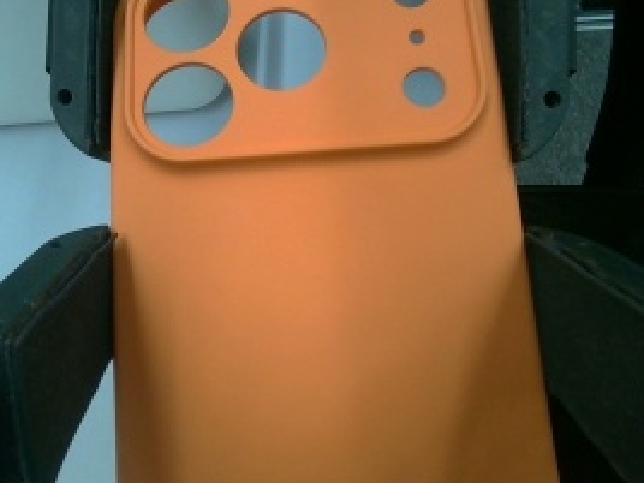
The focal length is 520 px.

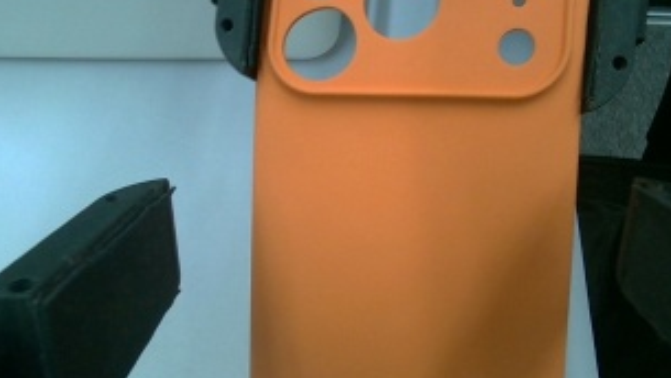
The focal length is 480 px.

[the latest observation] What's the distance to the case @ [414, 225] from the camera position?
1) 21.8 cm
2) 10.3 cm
2
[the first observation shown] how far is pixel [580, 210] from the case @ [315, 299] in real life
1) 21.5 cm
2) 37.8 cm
2
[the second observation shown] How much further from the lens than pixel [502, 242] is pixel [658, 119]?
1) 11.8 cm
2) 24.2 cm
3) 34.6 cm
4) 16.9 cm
3
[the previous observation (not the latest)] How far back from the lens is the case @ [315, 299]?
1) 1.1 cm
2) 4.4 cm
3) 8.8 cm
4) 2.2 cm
3
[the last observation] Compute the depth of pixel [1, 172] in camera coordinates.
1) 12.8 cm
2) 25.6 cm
2
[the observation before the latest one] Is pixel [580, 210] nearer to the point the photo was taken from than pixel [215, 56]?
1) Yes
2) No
2
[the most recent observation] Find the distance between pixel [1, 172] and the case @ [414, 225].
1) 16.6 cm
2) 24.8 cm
2
